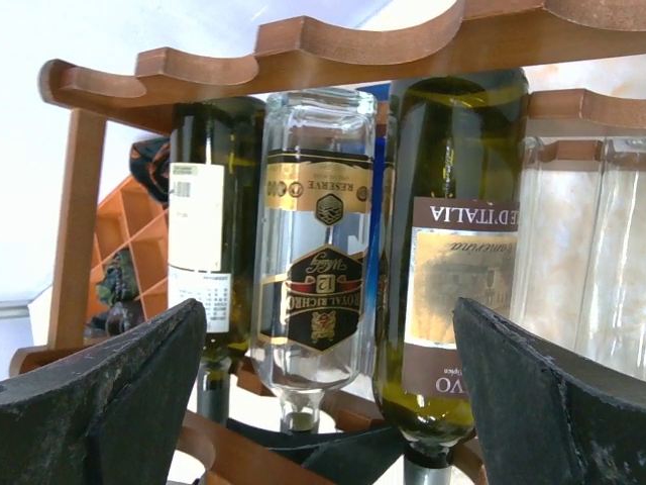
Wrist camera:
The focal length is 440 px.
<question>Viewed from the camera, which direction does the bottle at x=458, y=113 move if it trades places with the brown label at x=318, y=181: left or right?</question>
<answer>Left</answer>
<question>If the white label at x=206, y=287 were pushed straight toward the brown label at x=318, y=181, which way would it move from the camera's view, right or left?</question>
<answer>Right</answer>
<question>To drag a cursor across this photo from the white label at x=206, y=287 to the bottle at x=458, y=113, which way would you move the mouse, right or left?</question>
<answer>Right</answer>
